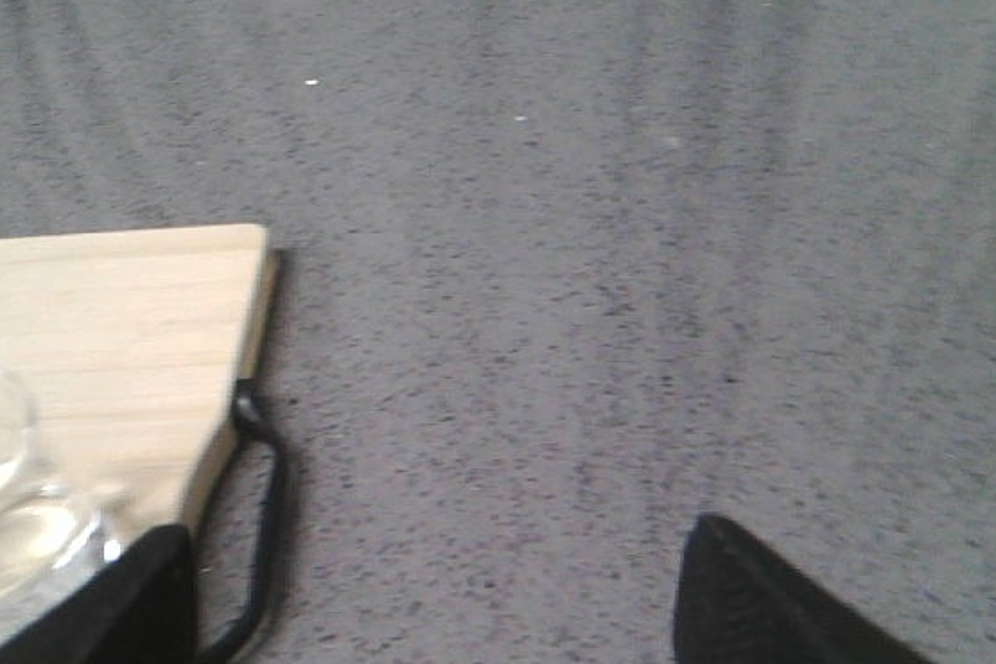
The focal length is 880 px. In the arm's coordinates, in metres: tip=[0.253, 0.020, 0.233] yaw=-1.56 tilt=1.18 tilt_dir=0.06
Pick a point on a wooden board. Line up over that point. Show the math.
Wooden board: at (128, 331)
Going straight down, the gripper lands: below the image
Error right in the image: about -0.123 m
Error up in the image: about 0.168 m
Image right, in the arm's axes = (cos(yaw), sin(yaw)) = (cos(-1.56), sin(-1.56)) = (0.011, -1.000)
Image up, in the arm's axes = (-sin(yaw), cos(yaw)) = (1.000, 0.011)
Move = error right * image right + error up * image up = -0.123 * (0.011, -1.000) + 0.168 * (1.000, 0.011) = (0.167, 0.125) m
Target = tip + move = (0.253, 0.020) + (0.167, 0.125) = (0.420, 0.145) m
Distance to move = sqrt(0.167^2 + 0.125^2) = 0.209 m
Lined up already (within 0.02 m)? 0.209 >= 0.02, so no
